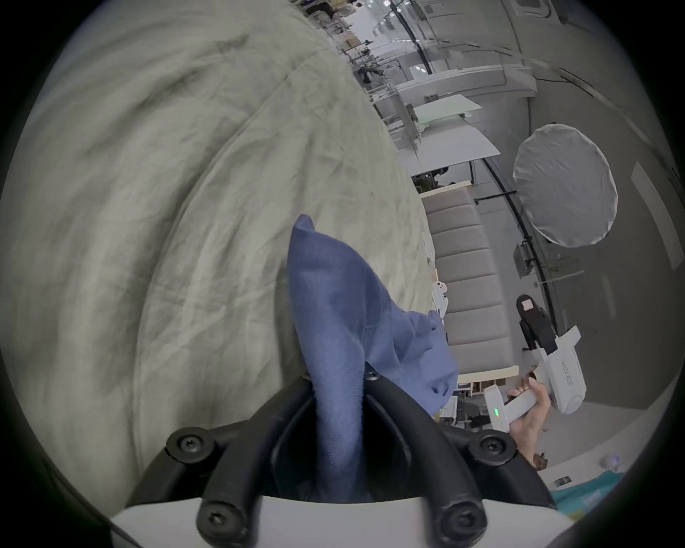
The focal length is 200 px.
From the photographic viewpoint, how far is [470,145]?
2.27 m

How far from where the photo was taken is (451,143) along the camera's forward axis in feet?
8.24

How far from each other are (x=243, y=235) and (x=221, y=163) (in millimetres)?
43

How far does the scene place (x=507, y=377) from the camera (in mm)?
685

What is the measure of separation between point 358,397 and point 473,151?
3.37 metres

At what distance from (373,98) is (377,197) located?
214.96 inches

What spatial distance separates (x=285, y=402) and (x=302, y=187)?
143 millimetres

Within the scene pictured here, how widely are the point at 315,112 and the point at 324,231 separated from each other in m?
0.16

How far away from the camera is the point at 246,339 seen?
3.54 inches

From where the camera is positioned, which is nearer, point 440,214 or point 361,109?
point 361,109

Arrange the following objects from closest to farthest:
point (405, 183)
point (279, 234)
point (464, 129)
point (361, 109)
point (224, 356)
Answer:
1. point (224, 356)
2. point (279, 234)
3. point (361, 109)
4. point (405, 183)
5. point (464, 129)

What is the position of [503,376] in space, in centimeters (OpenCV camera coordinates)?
(76.8, 48.6, 69.0)

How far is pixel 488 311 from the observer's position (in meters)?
0.83

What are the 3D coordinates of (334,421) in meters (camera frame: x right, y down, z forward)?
(-0.003, 0.061, 0.070)

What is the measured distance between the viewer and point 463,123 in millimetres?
2626

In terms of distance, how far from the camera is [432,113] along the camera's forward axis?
2.84 metres

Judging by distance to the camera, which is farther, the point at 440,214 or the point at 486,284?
the point at 440,214

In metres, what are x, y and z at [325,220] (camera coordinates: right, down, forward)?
(-0.014, -0.046, 0.168)

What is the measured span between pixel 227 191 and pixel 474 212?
132.0 centimetres

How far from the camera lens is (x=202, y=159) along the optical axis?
0.08m

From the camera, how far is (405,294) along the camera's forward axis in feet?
1.17

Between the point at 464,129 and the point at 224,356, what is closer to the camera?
the point at 224,356

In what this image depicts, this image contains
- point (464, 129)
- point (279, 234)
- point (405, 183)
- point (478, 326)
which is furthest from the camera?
point (464, 129)
